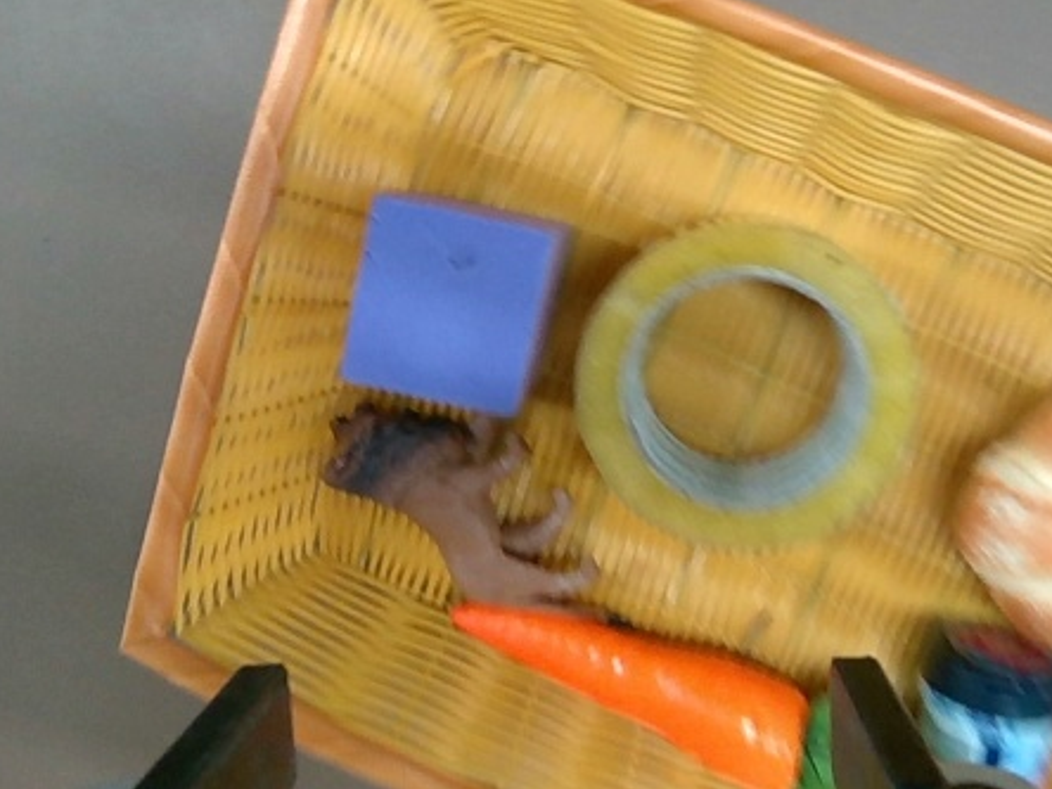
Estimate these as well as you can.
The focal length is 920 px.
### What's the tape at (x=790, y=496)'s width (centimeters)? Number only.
11.0

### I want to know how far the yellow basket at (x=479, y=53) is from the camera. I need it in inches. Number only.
13.0

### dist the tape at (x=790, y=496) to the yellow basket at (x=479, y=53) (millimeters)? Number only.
191

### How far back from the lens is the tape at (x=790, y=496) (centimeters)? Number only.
31.2

